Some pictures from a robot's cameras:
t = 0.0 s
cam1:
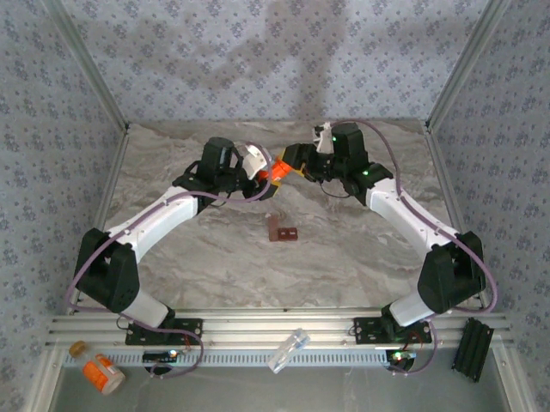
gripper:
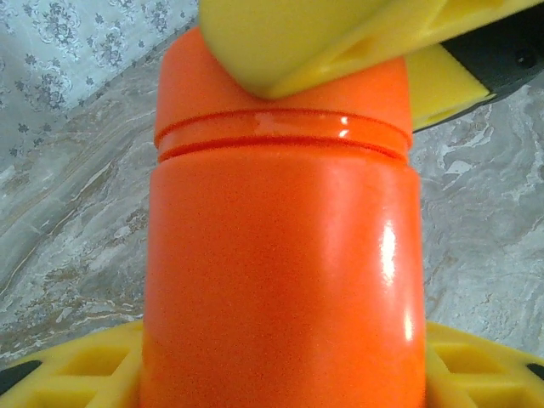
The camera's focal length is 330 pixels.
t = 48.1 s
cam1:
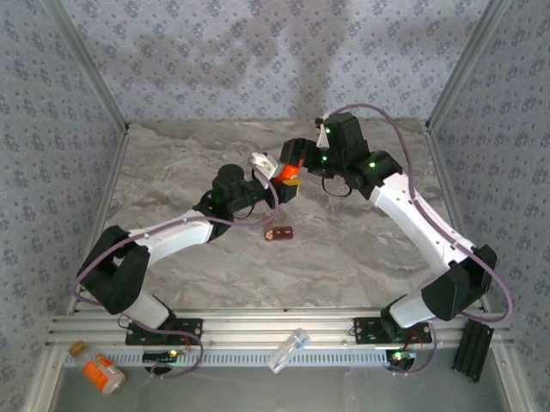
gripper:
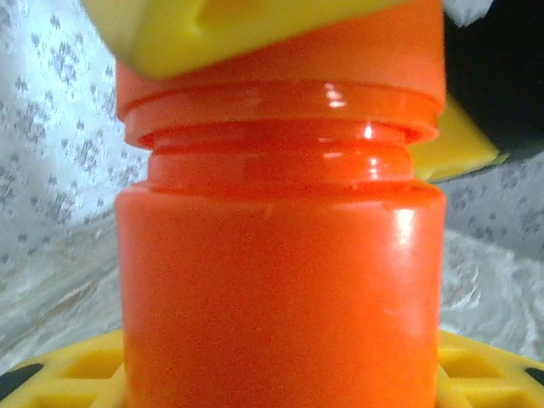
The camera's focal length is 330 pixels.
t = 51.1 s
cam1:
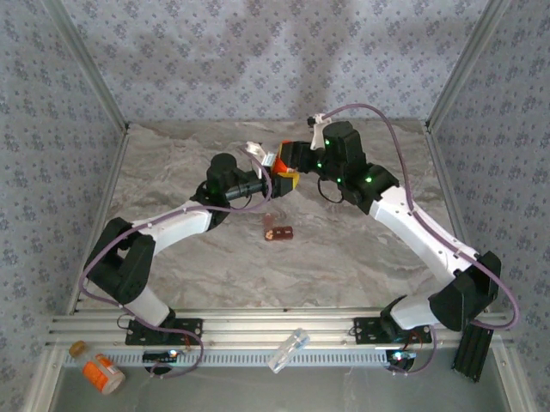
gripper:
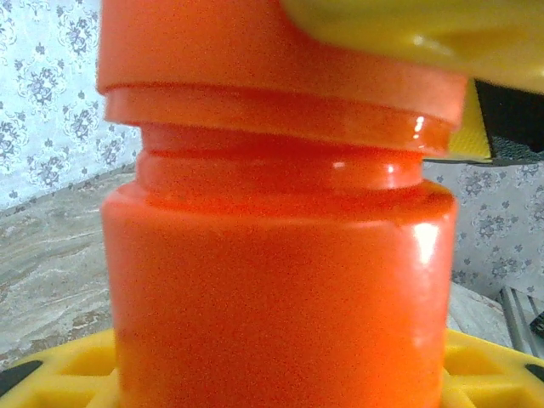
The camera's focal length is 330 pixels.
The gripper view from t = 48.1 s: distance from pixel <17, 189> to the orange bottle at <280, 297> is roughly 20.2 inches
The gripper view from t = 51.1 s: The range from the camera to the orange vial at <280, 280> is 1.8 inches.
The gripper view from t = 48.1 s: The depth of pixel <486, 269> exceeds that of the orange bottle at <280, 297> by 17.5 inches.
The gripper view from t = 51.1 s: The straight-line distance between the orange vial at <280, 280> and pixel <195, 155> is 0.9 inches.
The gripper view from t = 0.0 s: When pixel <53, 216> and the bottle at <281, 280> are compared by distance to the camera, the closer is the bottle at <281, 280>.
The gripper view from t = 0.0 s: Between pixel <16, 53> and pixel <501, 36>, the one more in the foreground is pixel <501, 36>.
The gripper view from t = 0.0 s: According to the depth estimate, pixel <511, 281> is 12.8 inches from the camera.
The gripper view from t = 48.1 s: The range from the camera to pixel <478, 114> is 3.7 inches.
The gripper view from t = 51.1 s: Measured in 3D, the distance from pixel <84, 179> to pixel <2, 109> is 7.0 inches.
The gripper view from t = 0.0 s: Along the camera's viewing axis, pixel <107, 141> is 17.3 inches out.
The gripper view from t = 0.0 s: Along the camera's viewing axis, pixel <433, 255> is 13.5 inches out.
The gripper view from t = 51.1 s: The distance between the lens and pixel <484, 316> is 21.0 inches.
